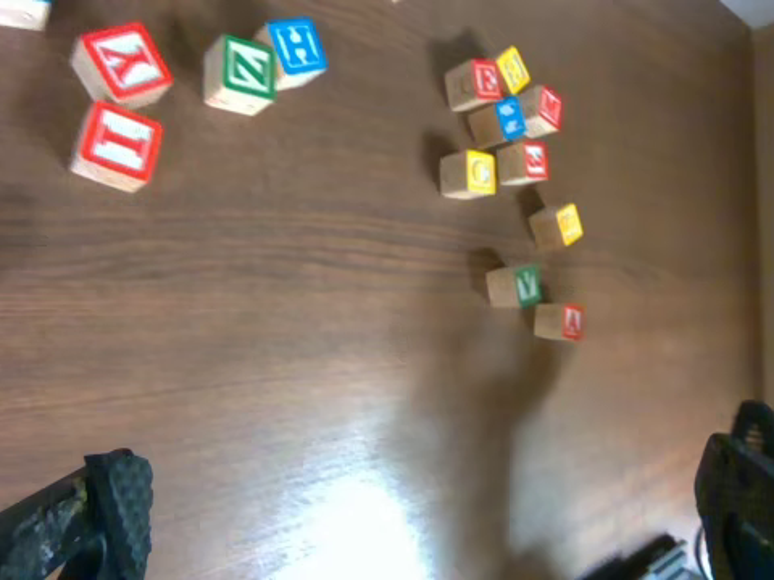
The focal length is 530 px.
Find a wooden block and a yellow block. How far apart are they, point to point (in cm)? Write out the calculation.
Wooden block: at (121, 136), depth ~ 24.4 cm
Yellow block: at (511, 65), depth ~ 42.6 cm
Offset across the image ~ 24.6 cm
Depth offset = 42.6 - 24.4 = 18.2 cm
Total distance = sqrt(offset across the image**2 + depth offset**2) = sqrt(24.6**2 + 18.2**2) = 30.6 cm
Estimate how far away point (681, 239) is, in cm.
68.7
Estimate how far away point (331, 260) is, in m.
0.350
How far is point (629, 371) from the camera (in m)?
0.593
